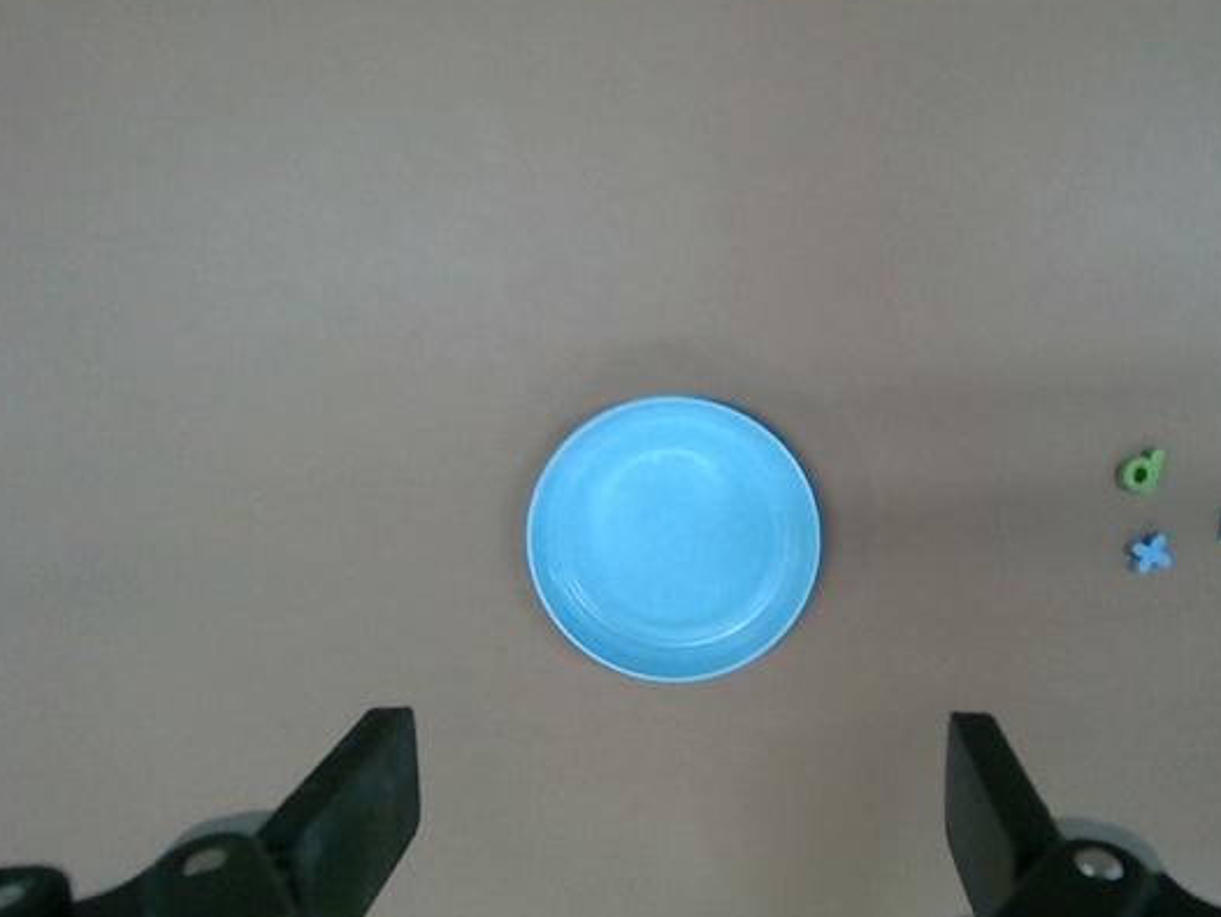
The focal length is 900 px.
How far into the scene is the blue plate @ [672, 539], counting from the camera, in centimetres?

About 63.4 cm.

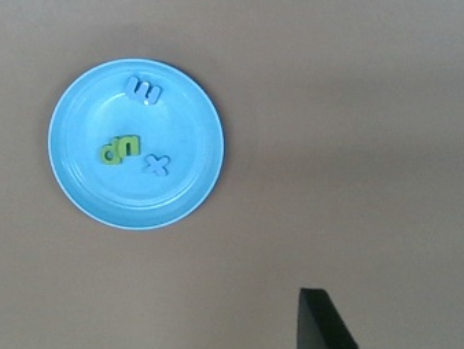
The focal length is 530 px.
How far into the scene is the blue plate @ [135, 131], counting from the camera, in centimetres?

About 62.2 cm.

